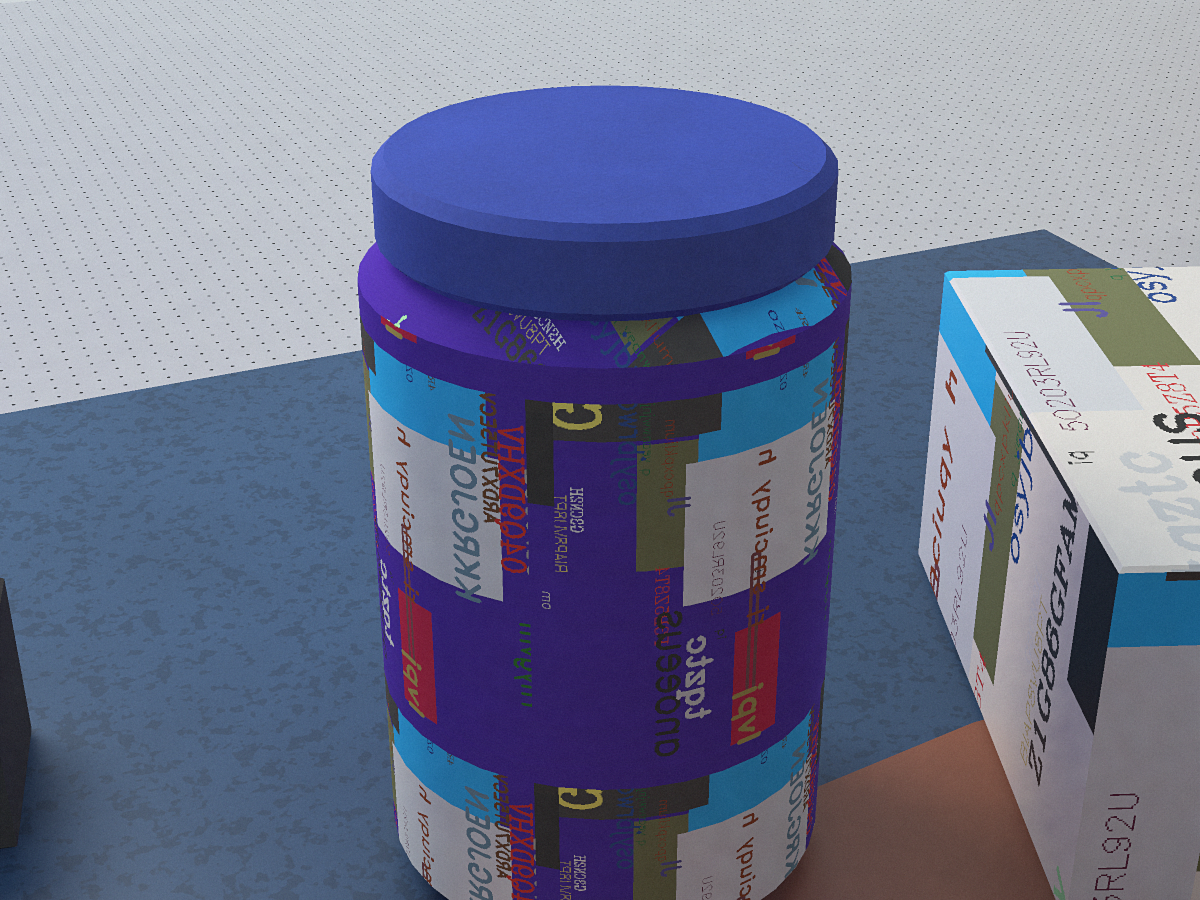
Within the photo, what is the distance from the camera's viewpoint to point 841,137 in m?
3.371

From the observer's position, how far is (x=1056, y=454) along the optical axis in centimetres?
31.8

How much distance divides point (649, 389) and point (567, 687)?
0.054 metres

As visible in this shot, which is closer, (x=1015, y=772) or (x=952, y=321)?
(x=1015, y=772)

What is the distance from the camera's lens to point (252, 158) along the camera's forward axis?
10.710ft

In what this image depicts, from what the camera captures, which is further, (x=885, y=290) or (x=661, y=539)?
(x=885, y=290)

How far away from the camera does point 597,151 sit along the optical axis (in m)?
0.279

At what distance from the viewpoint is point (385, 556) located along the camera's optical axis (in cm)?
29.8

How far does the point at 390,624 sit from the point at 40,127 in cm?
336.5

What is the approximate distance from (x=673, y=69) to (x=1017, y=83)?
71.9cm

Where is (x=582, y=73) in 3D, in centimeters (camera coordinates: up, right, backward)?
(79.7, -3.7, -376.8)

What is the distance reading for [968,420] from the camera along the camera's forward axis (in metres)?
0.379

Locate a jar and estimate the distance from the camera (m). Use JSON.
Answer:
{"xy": [604, 488], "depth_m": 0.264}

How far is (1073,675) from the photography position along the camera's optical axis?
0.309 meters

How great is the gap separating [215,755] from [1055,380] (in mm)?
184

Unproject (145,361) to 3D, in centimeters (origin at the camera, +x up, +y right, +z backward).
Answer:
(12.3, -63.1, -247.1)

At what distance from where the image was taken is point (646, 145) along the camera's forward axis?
0.925 feet

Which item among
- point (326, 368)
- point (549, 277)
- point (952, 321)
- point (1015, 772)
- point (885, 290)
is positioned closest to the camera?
point (549, 277)
